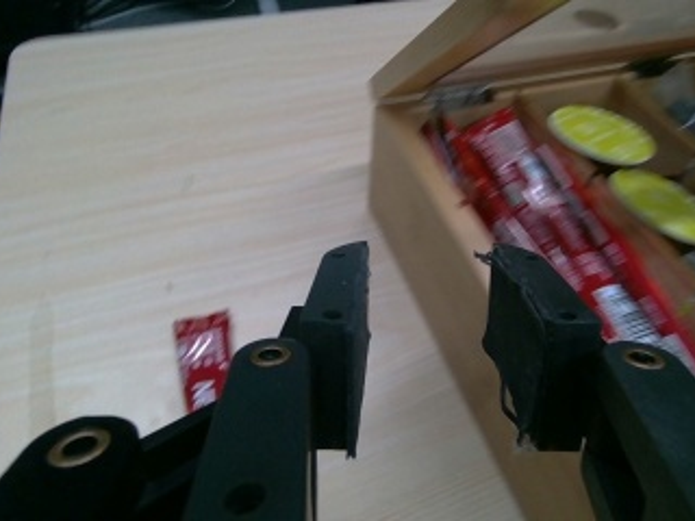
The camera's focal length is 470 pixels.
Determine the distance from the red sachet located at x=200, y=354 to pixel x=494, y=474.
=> about 14.2 cm
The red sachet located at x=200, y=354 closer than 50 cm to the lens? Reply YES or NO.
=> YES
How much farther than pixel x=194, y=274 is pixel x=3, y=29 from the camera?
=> about 110.0 cm
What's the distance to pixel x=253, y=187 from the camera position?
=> about 30.8 cm
